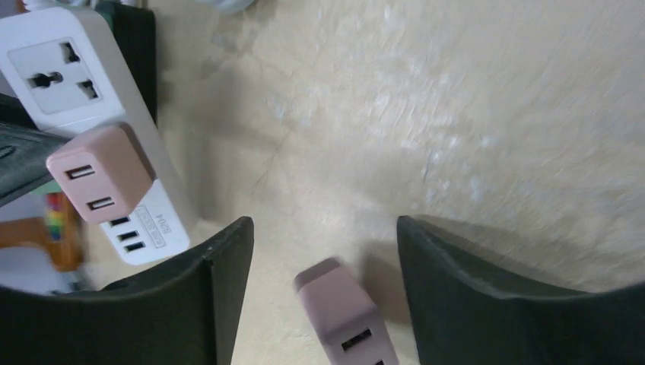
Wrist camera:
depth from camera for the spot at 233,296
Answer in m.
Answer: 0.117
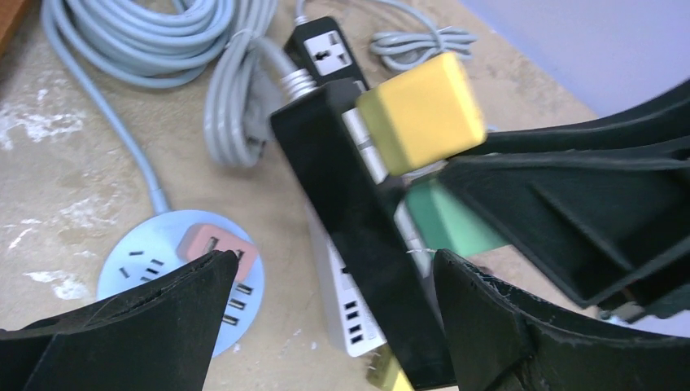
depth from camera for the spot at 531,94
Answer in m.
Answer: 0.579
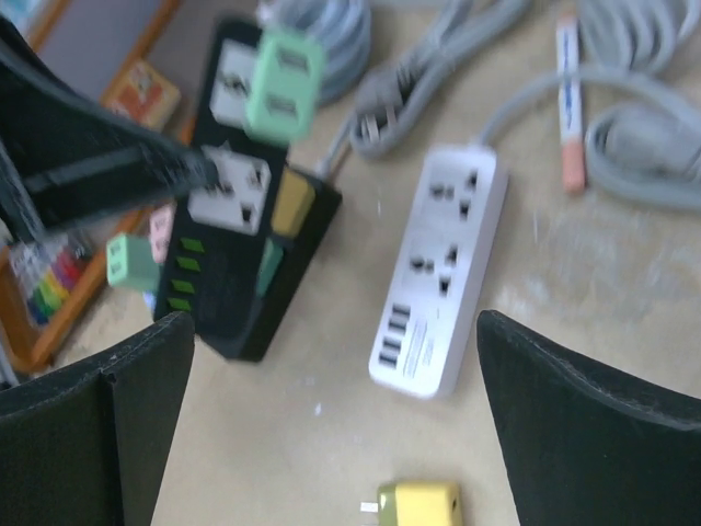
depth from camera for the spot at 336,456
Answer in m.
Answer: 0.332
